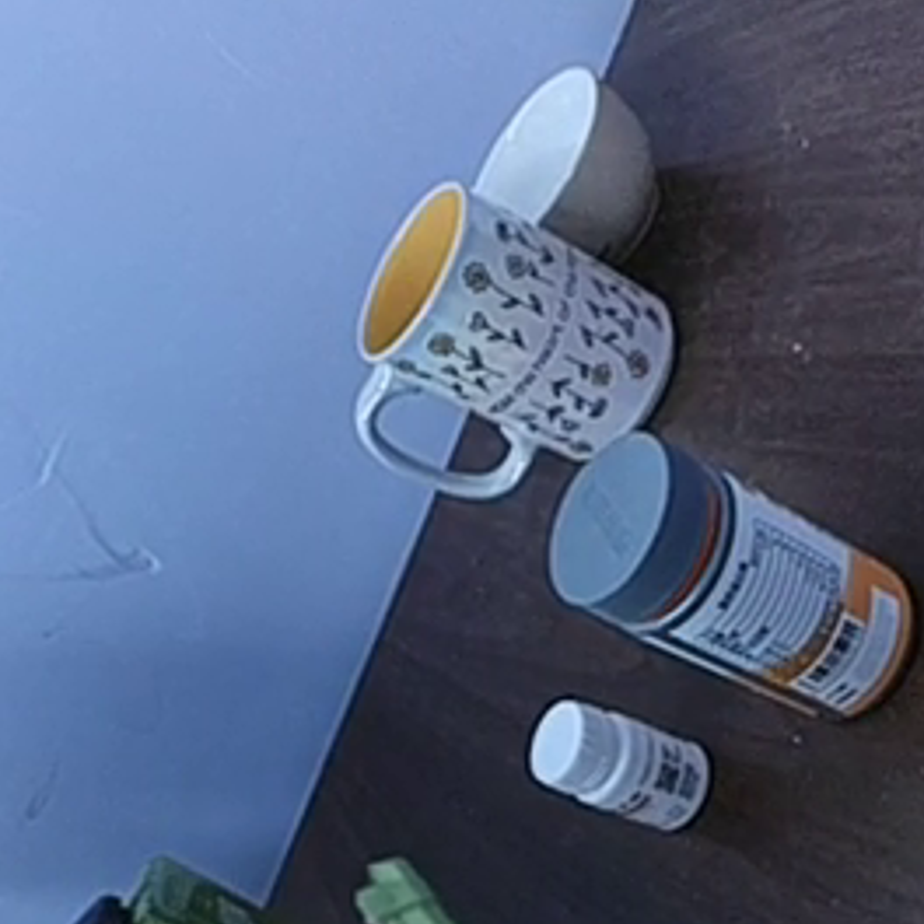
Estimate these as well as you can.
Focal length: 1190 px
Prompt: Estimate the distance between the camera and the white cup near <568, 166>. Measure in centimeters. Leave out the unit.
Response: 54.9

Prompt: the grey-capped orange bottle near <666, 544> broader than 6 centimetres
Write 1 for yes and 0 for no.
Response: 0

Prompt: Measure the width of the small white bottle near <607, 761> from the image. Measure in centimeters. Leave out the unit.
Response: 3.2

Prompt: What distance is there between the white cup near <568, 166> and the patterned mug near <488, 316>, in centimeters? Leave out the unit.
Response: 13.9

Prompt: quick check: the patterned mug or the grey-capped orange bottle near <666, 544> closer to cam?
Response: grey-capped orange bottle

